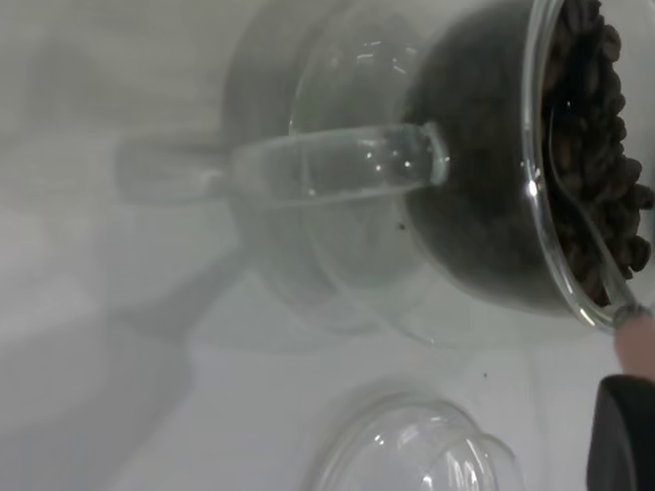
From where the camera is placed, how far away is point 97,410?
18.1 centimetres

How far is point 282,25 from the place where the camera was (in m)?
0.220

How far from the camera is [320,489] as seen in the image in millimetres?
225

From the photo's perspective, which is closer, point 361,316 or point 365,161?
point 365,161

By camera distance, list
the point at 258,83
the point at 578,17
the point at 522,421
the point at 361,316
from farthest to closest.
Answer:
the point at 522,421 > the point at 361,316 > the point at 258,83 > the point at 578,17

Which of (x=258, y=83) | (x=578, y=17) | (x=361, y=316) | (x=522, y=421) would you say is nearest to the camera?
(x=578, y=17)

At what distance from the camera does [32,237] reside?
0.563ft

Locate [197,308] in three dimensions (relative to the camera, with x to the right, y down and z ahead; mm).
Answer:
(-31, 15, 200)

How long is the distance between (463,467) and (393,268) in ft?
0.250

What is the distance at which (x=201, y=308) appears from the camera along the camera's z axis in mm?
200

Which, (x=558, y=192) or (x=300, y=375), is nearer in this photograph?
(x=558, y=192)

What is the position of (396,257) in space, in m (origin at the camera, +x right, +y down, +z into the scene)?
(0.021, 0.004, 0.245)

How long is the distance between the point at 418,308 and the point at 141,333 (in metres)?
0.098

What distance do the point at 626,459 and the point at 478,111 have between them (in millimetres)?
78

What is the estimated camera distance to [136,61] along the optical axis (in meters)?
0.189

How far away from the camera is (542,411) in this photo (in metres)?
0.309

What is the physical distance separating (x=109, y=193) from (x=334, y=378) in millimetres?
85

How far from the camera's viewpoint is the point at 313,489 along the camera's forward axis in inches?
8.81

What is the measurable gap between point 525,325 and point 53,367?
0.183 m

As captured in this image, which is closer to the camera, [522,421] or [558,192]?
[558,192]

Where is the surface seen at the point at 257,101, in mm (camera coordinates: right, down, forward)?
(-18, -37, 214)

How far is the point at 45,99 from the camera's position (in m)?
0.174

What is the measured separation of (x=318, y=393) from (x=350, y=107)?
80mm
